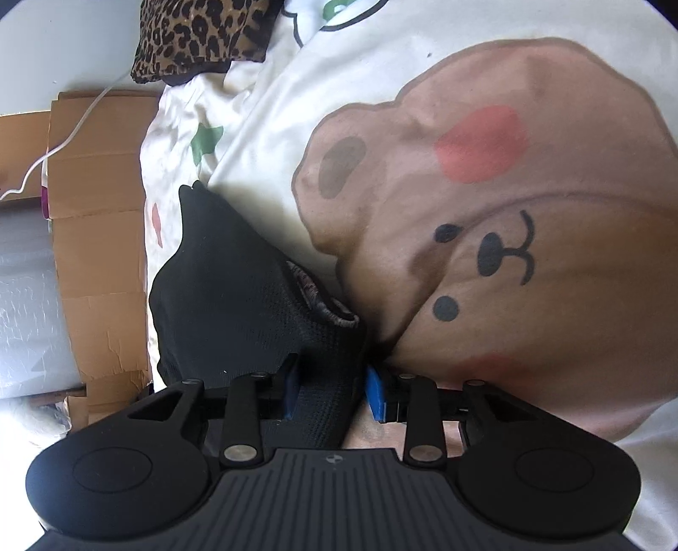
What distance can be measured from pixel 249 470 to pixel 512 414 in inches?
2.72

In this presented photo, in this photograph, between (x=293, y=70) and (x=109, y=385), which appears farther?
(x=109, y=385)

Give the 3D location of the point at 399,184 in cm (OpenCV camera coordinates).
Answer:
(2.7, -4.3, 12.8)

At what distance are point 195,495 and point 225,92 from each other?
0.288 m

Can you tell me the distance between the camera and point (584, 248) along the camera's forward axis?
2.99 inches

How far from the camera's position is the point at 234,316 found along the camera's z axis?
17.2 cm

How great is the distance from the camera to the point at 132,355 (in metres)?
0.735

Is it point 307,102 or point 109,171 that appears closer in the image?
point 307,102

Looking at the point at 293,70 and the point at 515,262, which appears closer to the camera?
the point at 515,262

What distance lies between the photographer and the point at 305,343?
0.443 ft

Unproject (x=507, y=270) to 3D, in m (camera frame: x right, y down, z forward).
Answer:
(0.059, -0.005, 0.096)

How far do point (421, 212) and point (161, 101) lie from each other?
499 mm

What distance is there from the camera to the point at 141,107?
1.333 feet

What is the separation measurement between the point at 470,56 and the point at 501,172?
0.164 ft

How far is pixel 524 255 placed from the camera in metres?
0.091

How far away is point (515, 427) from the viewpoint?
0.060 meters

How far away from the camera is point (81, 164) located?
389 millimetres

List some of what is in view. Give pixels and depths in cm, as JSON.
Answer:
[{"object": "sheet", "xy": [262, 110], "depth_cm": 18.4}]
